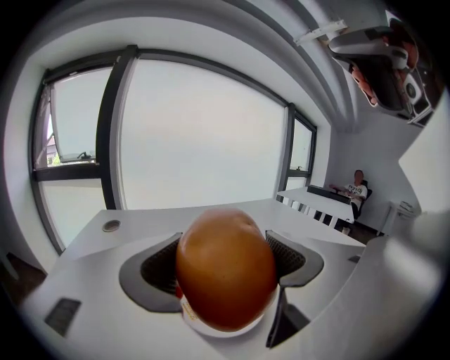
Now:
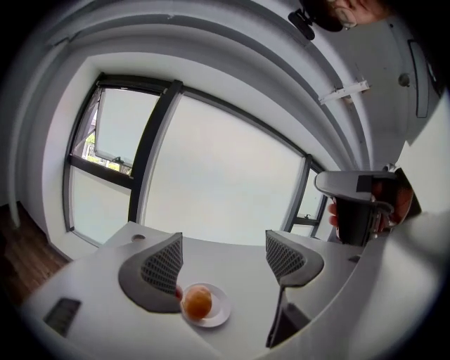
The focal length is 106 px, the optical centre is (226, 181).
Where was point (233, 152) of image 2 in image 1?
[210, 108]
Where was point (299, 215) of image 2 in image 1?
[291, 167]
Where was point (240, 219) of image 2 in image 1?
[233, 182]
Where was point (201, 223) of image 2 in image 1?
[193, 198]
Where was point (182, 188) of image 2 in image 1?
[159, 161]
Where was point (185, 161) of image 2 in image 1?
[155, 128]
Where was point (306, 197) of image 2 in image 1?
[295, 149]
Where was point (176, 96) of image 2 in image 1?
[132, 62]
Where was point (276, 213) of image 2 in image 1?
[269, 170]
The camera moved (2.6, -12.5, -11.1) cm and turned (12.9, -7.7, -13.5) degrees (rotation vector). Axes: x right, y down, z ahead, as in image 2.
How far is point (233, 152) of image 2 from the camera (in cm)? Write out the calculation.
In image 1: (210, 108)
Lens distortion: too large to triangulate
Depth by eye ≈ 92.1 cm
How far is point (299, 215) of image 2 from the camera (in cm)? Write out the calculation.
In image 1: (291, 167)
Lens distortion: too large to triangulate
Depth by eye ≈ 130.0 cm
